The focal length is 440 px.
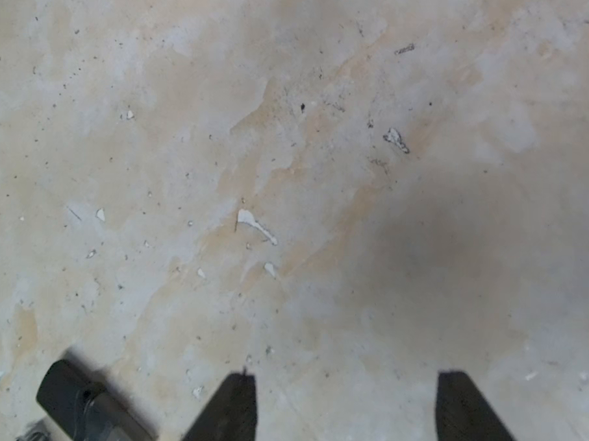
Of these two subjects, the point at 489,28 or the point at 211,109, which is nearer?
the point at 489,28

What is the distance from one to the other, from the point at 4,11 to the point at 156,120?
118mm

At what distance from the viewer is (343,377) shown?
0.164 metres

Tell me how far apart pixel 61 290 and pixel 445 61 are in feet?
0.613

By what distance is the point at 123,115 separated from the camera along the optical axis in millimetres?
202

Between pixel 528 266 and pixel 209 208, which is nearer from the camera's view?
pixel 528 266

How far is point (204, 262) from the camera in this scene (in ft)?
0.604

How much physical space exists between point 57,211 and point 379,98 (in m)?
0.154

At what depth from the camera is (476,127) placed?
15.3cm

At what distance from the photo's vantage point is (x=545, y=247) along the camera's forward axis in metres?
0.145

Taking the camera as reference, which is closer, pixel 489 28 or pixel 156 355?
pixel 489 28

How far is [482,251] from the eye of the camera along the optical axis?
0.151 m

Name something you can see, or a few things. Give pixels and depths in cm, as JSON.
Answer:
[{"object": "black flash drive", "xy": [93, 425], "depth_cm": 18.7}, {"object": "table", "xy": [430, 39], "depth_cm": 15.9}]

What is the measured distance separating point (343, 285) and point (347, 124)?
5.7 cm

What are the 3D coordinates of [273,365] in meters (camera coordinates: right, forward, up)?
(-0.007, 0.173, -0.049)

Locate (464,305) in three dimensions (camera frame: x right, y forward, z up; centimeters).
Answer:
(5.9, 15.2, -2.6)

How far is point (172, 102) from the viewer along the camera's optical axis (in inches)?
7.63

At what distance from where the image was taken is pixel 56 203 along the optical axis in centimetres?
21.0
